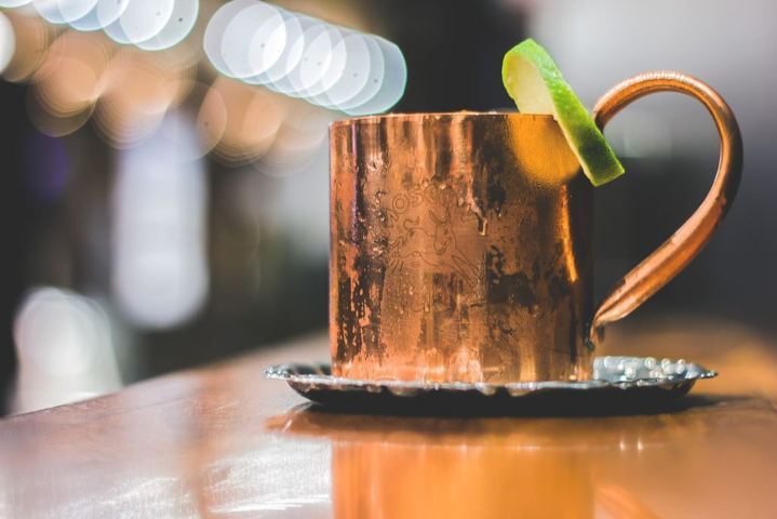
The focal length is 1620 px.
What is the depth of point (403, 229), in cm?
52.8
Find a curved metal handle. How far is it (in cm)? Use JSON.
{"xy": [698, 220], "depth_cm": 52.6}
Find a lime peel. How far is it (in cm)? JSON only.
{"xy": [560, 104], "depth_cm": 52.4}
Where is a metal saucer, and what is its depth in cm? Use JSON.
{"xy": [511, 396], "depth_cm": 49.4}
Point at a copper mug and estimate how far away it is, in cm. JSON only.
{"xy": [485, 243], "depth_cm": 52.1}
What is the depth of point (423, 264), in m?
0.52
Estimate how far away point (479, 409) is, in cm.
50.5
